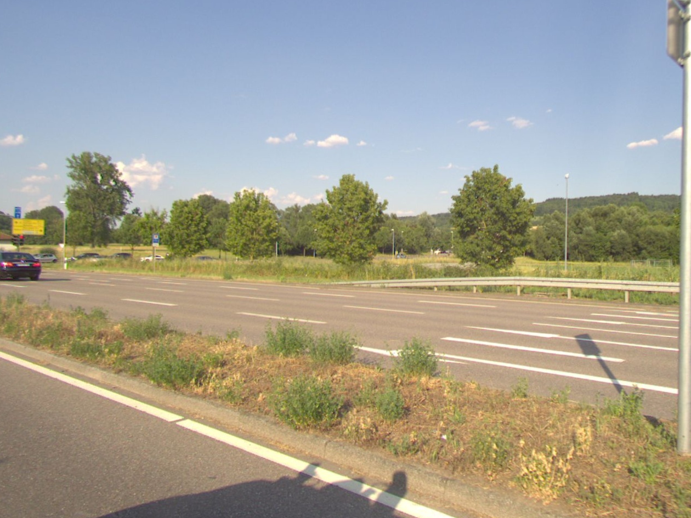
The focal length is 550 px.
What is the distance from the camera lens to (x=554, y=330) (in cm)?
1089

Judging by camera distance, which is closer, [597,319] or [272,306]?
[597,319]

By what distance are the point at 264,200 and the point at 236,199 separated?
2.91 m

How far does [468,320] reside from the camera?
12.8m

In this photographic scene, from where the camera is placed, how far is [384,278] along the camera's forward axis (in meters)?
30.4

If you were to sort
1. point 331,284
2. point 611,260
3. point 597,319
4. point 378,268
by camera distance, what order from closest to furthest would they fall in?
point 597,319 → point 611,260 → point 331,284 → point 378,268

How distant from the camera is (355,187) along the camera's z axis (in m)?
47.3

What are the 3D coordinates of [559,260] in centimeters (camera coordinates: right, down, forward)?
(939, 6, 2325)

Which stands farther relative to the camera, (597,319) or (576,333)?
(597,319)

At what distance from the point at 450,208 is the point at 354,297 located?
1808cm

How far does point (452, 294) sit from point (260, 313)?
10.7 metres

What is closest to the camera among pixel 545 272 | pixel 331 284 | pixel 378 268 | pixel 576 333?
pixel 576 333

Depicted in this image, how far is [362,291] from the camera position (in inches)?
974

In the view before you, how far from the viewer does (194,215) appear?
69.8m

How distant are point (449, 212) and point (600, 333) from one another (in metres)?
27.6

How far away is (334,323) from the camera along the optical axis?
11.9 m

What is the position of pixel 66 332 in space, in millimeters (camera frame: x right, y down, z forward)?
(-4228, 1084, 8964)

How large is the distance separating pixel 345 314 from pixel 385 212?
34.5 meters

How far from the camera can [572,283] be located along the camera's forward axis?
1854 cm

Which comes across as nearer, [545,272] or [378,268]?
[545,272]

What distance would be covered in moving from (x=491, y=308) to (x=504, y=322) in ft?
13.3

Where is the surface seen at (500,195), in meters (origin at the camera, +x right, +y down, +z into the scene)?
(10.91, -4.35, 37.52)

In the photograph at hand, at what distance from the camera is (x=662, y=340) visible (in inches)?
369
